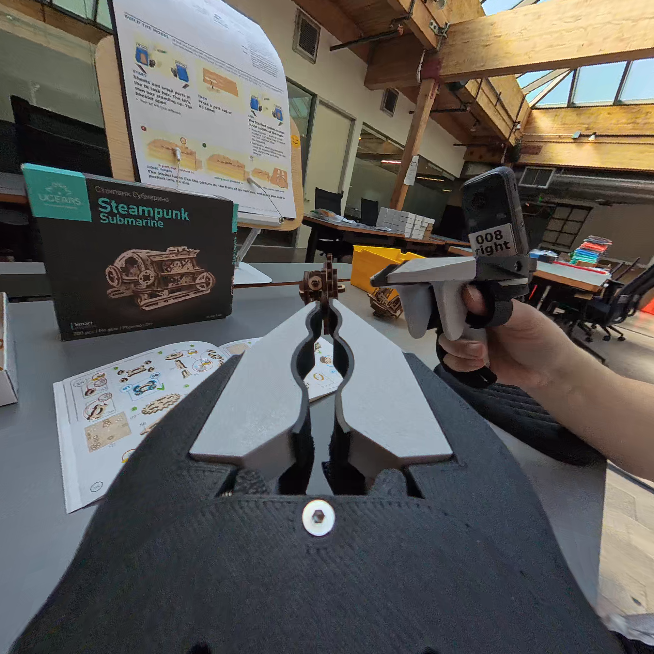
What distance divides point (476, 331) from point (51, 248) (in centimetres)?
40.1

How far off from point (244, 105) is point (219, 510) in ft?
2.095

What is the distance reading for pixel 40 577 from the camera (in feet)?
0.457

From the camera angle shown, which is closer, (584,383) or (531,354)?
(531,354)

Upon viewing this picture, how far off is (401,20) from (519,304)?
5035mm

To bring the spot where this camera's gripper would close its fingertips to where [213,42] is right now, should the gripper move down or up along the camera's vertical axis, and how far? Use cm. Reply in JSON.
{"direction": "up", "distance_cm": 46.0}

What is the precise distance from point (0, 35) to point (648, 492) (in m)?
5.894

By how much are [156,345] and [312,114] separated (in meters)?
5.382

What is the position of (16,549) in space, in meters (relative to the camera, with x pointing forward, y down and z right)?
(0.147, 0.119, -0.166)

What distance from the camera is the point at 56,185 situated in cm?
24.7

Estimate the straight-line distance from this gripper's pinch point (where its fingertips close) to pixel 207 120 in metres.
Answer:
0.494

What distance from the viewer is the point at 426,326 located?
23.3 cm

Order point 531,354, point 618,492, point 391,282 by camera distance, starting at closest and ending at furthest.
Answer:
point 391,282
point 531,354
point 618,492

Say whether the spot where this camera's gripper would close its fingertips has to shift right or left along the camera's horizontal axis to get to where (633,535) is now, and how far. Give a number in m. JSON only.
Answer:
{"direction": "right", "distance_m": 1.212}

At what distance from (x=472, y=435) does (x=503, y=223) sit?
9.94 inches

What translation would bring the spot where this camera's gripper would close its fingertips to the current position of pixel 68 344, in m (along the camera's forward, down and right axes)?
(0.150, 0.033, -0.285)

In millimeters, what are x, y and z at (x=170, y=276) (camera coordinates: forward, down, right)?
(348, -64, -198)

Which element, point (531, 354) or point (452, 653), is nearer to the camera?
point (452, 653)

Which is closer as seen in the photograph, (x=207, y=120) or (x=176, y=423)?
(x=176, y=423)

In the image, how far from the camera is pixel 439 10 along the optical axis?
362.1cm

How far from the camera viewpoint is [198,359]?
0.296m

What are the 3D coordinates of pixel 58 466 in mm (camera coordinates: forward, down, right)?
(188, 96, -184)

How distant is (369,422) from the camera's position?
72 mm

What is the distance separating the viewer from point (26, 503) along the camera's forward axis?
0.543ft

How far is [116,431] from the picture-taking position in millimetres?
213

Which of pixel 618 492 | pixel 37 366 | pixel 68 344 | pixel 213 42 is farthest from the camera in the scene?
pixel 618 492

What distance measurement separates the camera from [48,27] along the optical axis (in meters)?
2.688
